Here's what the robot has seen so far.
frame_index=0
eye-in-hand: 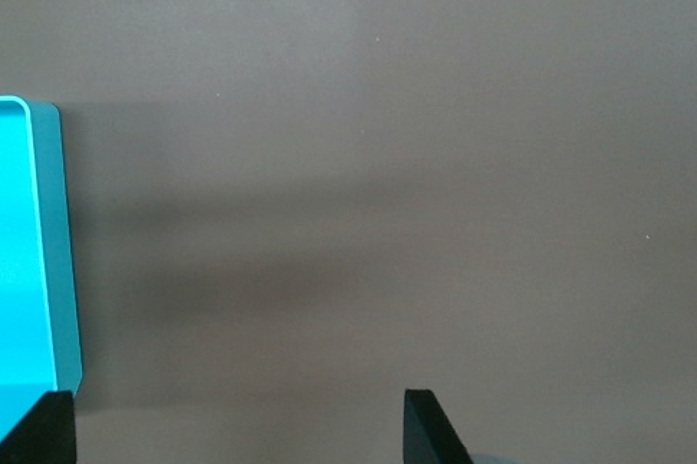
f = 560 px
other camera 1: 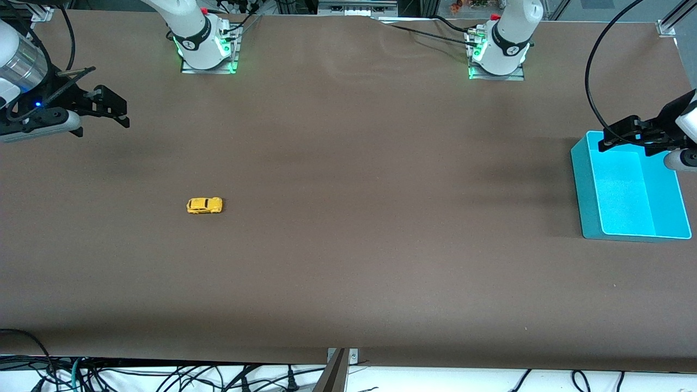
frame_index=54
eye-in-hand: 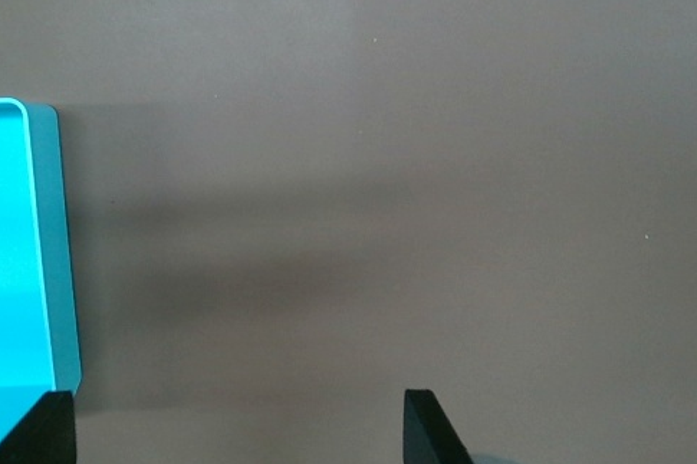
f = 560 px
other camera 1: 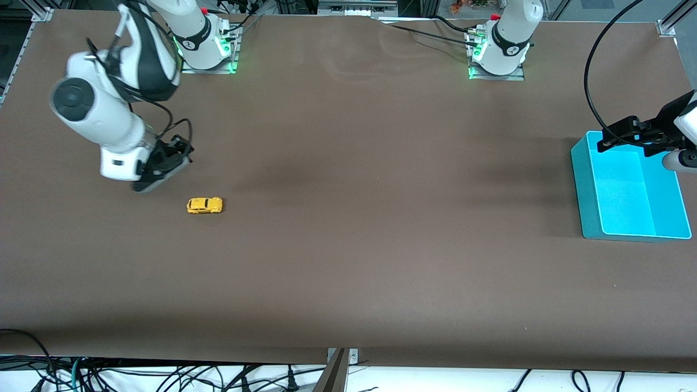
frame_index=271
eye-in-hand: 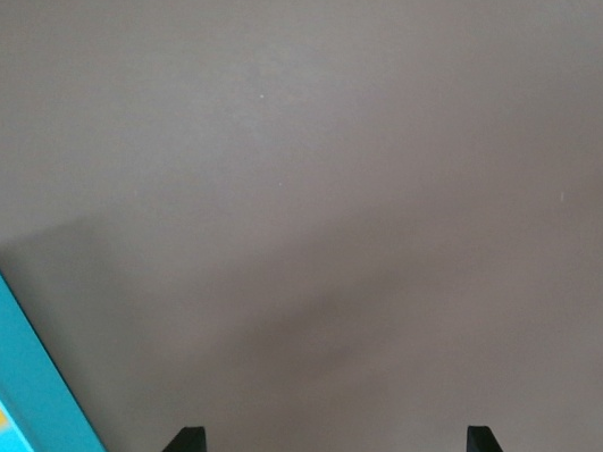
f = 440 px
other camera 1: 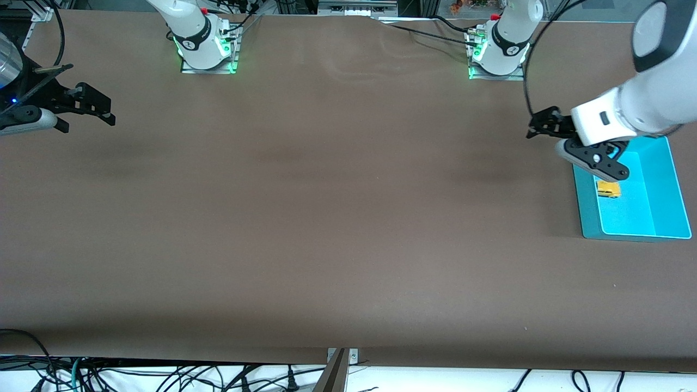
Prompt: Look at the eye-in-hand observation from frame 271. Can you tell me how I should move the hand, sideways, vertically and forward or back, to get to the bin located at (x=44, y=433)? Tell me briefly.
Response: Head 11.9 in left, 4.8 in down and 9.8 in forward.

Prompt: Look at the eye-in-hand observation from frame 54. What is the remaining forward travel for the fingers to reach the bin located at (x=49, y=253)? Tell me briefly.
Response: Roughly 12.9 in.

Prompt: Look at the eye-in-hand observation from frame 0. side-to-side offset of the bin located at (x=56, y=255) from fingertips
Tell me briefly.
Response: For the bin located at (x=56, y=255): 7.6 in left.

